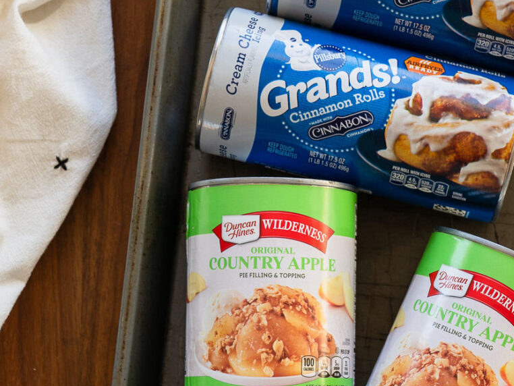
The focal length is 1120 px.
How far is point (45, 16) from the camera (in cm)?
63.1
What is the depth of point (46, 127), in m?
0.613
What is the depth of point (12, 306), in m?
0.613
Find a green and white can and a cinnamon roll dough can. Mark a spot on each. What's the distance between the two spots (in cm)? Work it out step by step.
Green and white can: pixel (468, 364), depth ≈ 54.1 cm
Cinnamon roll dough can: pixel (362, 115), depth ≈ 56.8 cm
Offset in the image plane ≈ 13.1 cm
Depth offset = 56.8 - 54.1 = 2.7 cm
Total distance = √(offset in the image plane² + depth offset²) = √(13.1² + 2.7²) = 13.4 cm
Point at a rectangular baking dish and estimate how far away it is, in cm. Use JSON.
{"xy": [390, 237], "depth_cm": 62.0}
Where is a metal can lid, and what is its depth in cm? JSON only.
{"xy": [269, 181], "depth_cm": 54.8}
